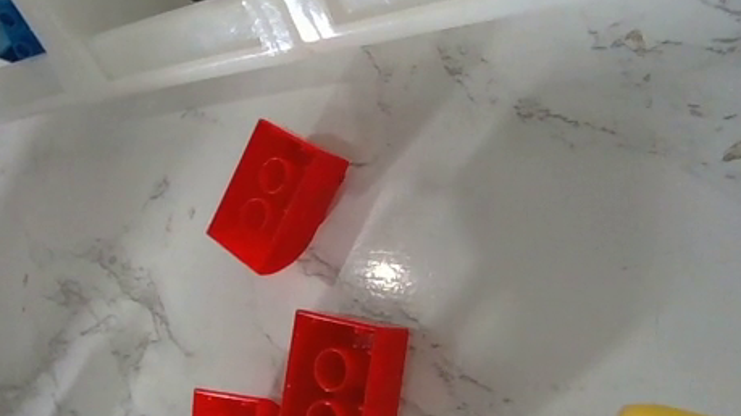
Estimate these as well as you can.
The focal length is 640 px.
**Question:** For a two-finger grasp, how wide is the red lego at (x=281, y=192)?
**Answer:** roughly 3.6 cm

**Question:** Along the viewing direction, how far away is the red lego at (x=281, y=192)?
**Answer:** roughly 22.1 cm

